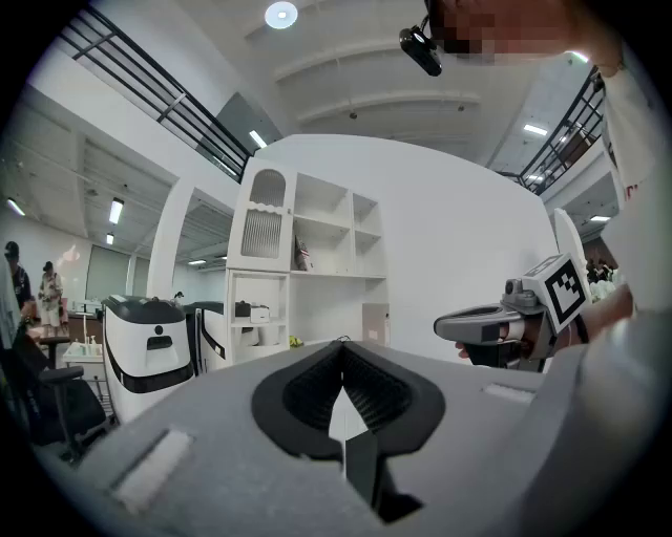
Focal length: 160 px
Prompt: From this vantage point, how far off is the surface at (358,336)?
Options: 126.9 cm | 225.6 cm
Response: 126.9 cm

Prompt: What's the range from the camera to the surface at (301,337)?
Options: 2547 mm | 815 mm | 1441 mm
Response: 1441 mm

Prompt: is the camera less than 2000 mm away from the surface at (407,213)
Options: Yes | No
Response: Yes

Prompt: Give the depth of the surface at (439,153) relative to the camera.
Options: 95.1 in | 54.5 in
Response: 54.5 in

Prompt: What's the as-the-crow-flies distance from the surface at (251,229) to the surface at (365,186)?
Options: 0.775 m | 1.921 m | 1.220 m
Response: 1.220 m

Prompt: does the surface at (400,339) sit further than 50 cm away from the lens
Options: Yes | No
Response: Yes

